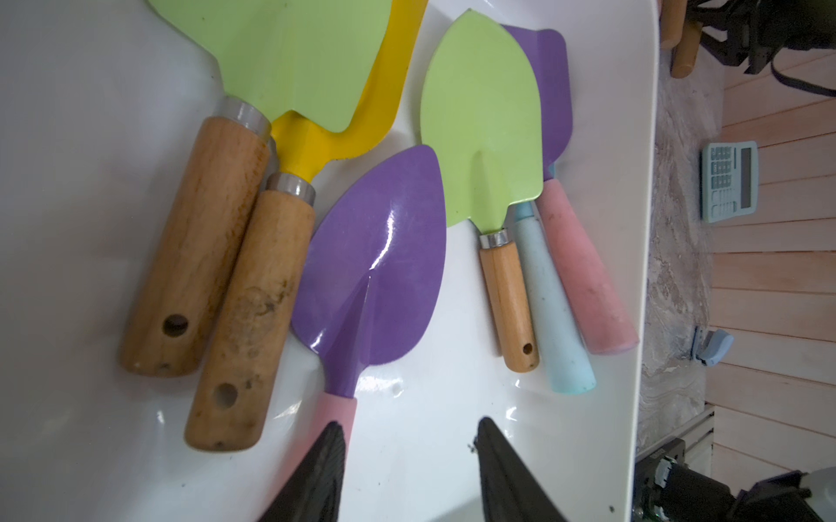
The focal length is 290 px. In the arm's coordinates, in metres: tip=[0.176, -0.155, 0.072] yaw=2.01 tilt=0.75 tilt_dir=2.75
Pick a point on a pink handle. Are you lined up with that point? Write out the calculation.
Pink handle: at (341, 413)
Where the gripper would land, going straight down: (355, 387)
Gap right in the image ≈ -0.007 m
Gap up in the image ≈ -0.009 m
Image right, in the arm's axes = (cos(yaw), sin(yaw)) = (cos(2.01), sin(2.01)) = (-0.425, 0.905)
Image up, in the arm's axes = (-sin(yaw), cos(yaw)) = (-0.905, -0.425)
Move = gap right * image right + gap up * image up = -0.007 * (-0.425, 0.905) + (-0.009) * (-0.905, -0.425) = (0.011, -0.003) m
Target = tip + move = (0.176, -0.155) + (0.011, -0.003) = (0.187, -0.158) m
Distance to move = sqrt(0.011^2 + (-0.003)^2) = 0.011 m
Lined up (within 0.02 m)? 0.011 < 0.02, so yes
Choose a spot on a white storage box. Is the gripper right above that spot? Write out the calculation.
White storage box: at (610, 226)
Where the gripper would land, going straight down: (355, 387)
Gap right in the image ≈ 0.149 m
Gap up in the image ≈ 0.073 m
Image right, in the arm's axes = (cos(yaw), sin(yaw)) = (cos(2.01), sin(2.01)) = (-0.425, 0.905)
Image up, in the arm's axes = (-sin(yaw), cos(yaw)) = (-0.905, -0.425)
Move = gap right * image right + gap up * image up = 0.149 * (-0.425, 0.905) + 0.073 * (-0.905, -0.425) = (-0.129, 0.104) m
Target = tip + move = (0.176, -0.155) + (-0.129, 0.104) = (0.047, -0.051) m
Distance to move = sqrt((-0.129)^2 + 0.104^2) = 0.166 m
Lined up (within 0.02 m)? 0.166 >= 0.02, so no
